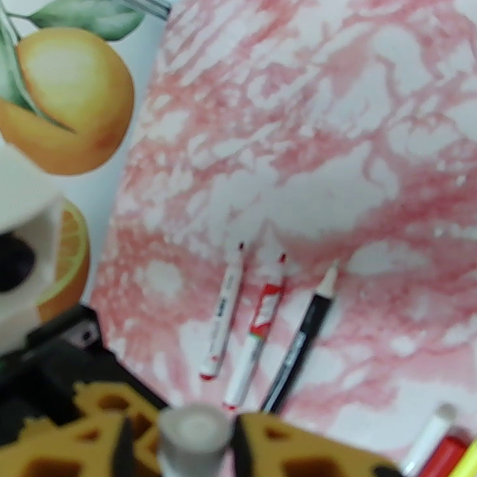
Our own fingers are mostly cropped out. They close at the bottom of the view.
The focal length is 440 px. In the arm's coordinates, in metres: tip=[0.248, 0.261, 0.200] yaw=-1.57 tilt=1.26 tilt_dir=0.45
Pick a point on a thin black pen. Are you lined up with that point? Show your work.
Thin black pen: at (304, 337)
Where the gripper would land if lowered straight down: (469, 409)
Error right in the picture ~ -0.111 m
Error up in the picture ~ 0.080 m
Picture right, in the arm's axes = (cos(yaw), sin(yaw)) = (cos(-1.57), sin(-1.57)) = (0.001, -1.000)
Picture up, in the arm's axes = (-sin(yaw), cos(yaw)) = (1.000, 0.001)
Move = error right * picture right + error up * picture up = -0.111 * (0.001, -1.000) + 0.080 * (1.000, 0.001) = (0.080, 0.111) m
New position = tip + move = (0.248, 0.261) + (0.080, 0.111) = (0.328, 0.372) m
Length of the move = sqrt(0.080**2 + 0.111**2) = 0.137 m
Lined up (within 0.02 m)? 0.137 >= 0.02, so no
